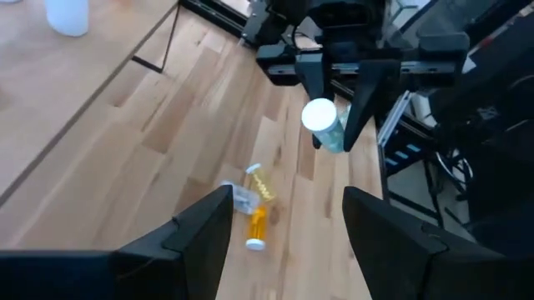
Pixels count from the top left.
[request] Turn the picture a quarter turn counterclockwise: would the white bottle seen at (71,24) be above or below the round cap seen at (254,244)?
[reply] below
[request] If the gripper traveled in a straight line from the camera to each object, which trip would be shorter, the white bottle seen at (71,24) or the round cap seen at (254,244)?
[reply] the white bottle
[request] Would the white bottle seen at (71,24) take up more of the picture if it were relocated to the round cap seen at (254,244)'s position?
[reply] no
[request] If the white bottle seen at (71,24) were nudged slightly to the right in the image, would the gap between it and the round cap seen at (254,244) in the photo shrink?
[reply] yes
